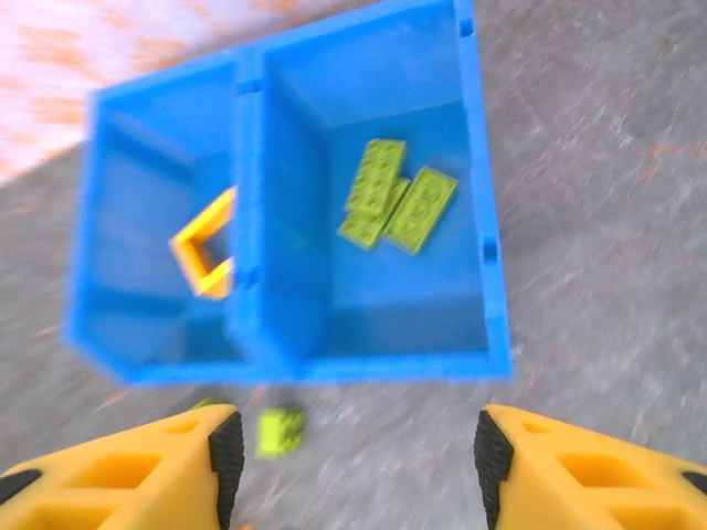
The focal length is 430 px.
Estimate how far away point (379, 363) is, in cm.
28.6
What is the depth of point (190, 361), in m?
0.399
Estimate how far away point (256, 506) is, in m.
0.354
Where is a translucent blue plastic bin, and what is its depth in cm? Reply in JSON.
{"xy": [273, 116], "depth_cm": 30.6}
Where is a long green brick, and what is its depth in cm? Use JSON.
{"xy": [361, 229], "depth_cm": 35.3}
